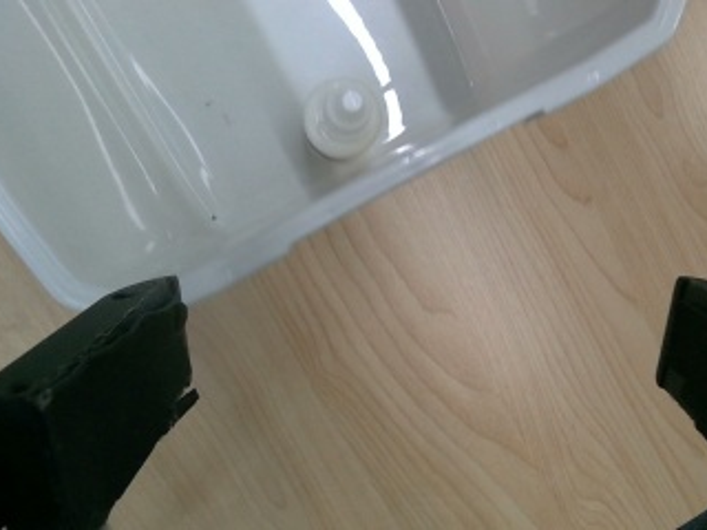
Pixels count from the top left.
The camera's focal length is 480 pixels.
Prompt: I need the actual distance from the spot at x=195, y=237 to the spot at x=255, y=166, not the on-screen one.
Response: 1.8 inches

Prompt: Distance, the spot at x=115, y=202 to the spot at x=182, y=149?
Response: 1.6 inches

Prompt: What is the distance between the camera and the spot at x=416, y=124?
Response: 9.3 inches

